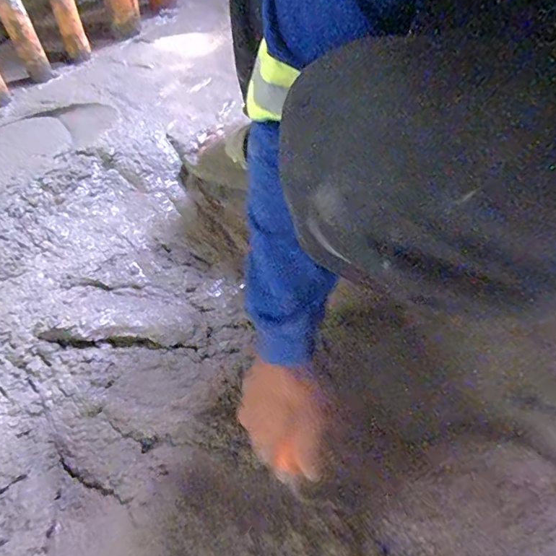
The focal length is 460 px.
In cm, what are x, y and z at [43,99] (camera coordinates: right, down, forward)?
(-39.9, -30.4, 73.8)

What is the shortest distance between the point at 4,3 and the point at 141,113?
25.4 centimetres

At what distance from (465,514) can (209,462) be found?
26.1 cm

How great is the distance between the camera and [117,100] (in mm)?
746

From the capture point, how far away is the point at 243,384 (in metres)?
0.552

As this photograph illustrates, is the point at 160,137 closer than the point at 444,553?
No

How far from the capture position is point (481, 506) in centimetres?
49.8

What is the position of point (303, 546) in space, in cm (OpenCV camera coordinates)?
(2.0, 23.7, 42.3)

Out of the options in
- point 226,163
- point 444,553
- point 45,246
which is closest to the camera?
point 444,553

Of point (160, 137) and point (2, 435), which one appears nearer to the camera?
point (2, 435)

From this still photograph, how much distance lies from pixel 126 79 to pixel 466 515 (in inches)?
31.35

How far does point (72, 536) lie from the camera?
443mm

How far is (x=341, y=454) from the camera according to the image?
49.8cm

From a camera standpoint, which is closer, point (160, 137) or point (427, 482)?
point (427, 482)

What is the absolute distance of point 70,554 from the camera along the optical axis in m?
0.432

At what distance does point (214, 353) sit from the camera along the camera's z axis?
567mm

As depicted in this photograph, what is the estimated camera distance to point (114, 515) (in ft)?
1.512

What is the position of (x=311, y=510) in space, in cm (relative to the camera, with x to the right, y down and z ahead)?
(2.9, 21.7, 44.7)

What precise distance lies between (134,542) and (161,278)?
29.9 cm

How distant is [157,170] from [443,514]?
0.564 metres

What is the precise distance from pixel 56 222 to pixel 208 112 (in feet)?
1.000

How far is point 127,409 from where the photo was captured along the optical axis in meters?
0.525

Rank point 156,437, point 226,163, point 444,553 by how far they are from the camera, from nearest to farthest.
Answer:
point 444,553
point 156,437
point 226,163
